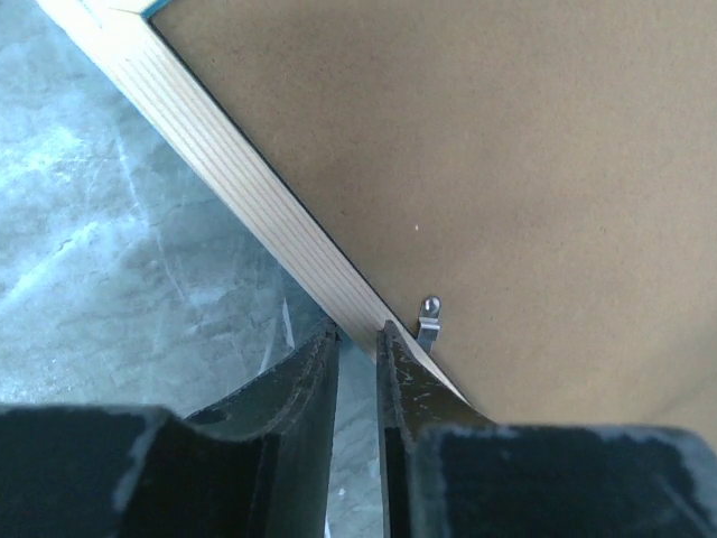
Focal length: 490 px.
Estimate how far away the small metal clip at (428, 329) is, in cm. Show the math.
Physical size ≈ 2.1 cm
Edges: (427, 352), (431, 296)
Apparent size = √((431 − 427)² + (352 − 296)²) = 56 px
Distance = focal length × physical size ÷ apparent size = 490 × 2.1 ÷ 56 = 18.4 cm
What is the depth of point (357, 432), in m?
0.07
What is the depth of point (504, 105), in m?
0.16
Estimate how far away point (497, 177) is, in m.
0.17
